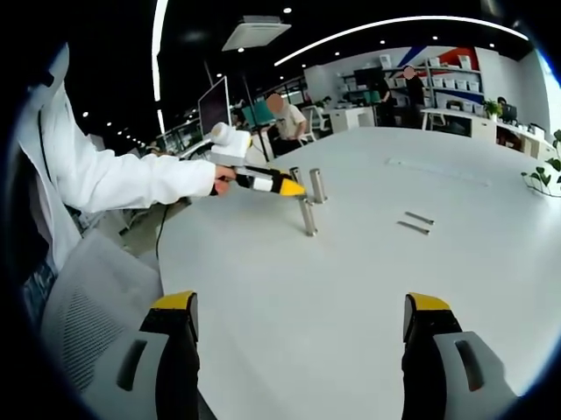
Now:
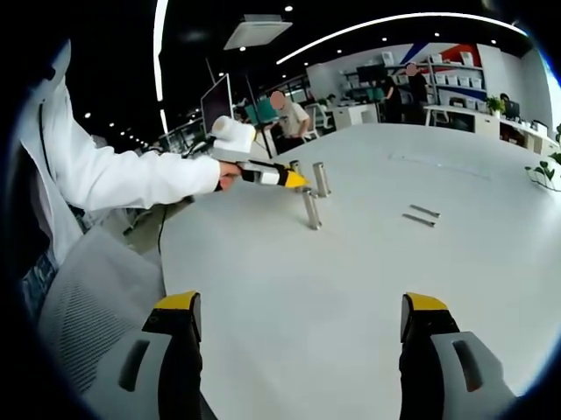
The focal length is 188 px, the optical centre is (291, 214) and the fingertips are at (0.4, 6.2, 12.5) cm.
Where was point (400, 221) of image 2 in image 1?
[394, 228]
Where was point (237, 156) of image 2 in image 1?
[233, 160]
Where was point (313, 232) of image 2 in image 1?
[309, 238]
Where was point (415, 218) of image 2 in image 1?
[410, 225]
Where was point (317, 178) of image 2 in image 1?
[314, 184]
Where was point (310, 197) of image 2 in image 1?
[307, 204]
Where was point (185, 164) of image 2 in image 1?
[182, 166]
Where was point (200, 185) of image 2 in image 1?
[196, 186]
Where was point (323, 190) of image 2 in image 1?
[319, 196]
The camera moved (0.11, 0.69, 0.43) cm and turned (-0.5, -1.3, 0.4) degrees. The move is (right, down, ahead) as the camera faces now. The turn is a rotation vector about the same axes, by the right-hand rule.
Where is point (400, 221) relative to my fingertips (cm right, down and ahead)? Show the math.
Match in image 1: (394, 228)
Lens distortion: too large to triangulate
Estimated depth ≈ 23.0 cm
Right of the camera ≈ 15.2 cm
Down from the camera ≈ 1.0 cm
Offset = (right, down, depth) − fingertips = (15.2, 1.0, 23.0) − (0.4, 6.2, 12.5) = (14.8, -5.2, 10.5) cm
Is that point where the fingertips would close? no
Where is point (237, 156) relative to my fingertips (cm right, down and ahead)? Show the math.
Match in image 1: (233, 160)
Lens distortion: small
Corrected for the turn = (233, 160) rotated by (0.5, 1.3, -0.4) degrees = (237, 159)
Shift in y = 159 − 156 = 3 px, too small to triangulate
Estimated depth ≈ 28.6 cm
Right of the camera ≈ -8.6 cm
Down from the camera ≈ -9.5 cm
Offset = (right, down, depth) − fingertips = (-8.6, -9.5, 28.6) − (0.4, 6.2, 12.5) = (-9.0, -15.7, 16.1) cm
Is that point where the fingertips would close? no
